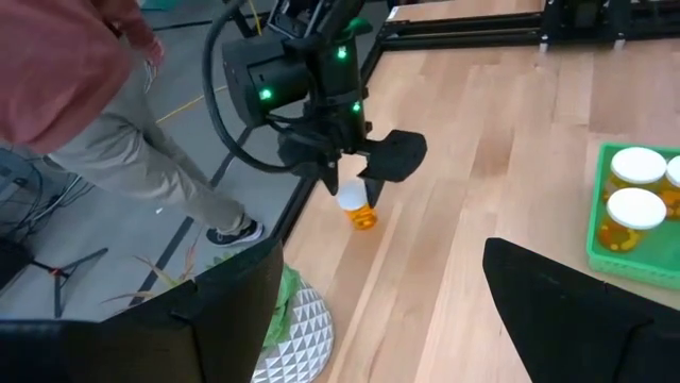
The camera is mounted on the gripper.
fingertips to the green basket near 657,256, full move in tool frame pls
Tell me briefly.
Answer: Move 331mm right, 135mm down and 230mm forward.
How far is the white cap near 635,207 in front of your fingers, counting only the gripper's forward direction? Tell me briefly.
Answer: The white cap near 635,207: 221mm.
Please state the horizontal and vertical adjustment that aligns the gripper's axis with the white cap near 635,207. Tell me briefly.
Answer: The gripper should go 283mm right and 74mm down.
